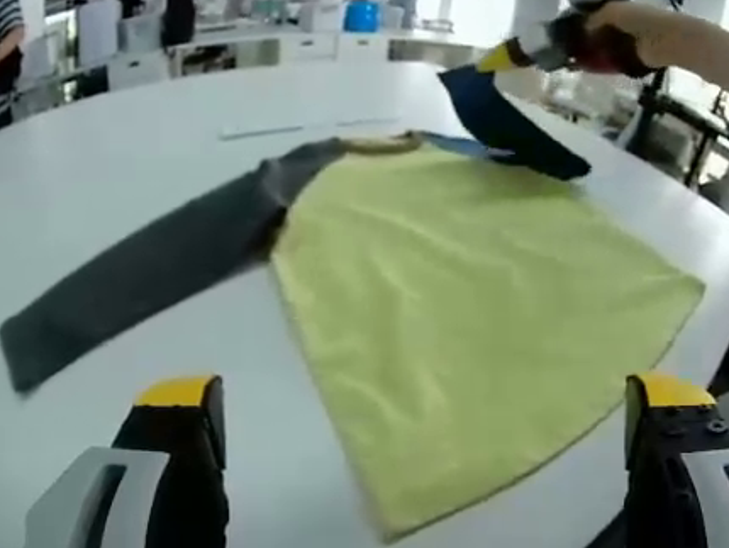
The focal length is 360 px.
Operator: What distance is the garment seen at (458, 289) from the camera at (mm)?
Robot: roughly 266 mm
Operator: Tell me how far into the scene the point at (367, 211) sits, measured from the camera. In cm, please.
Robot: roughly 33.0 cm
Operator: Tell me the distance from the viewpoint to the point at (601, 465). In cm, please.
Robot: roughly 15.1 cm
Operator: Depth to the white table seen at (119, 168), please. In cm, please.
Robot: roughly 39.9 cm
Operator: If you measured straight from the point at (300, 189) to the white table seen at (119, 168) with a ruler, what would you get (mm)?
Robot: roughly 290 mm
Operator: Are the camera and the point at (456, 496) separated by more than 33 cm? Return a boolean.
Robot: false
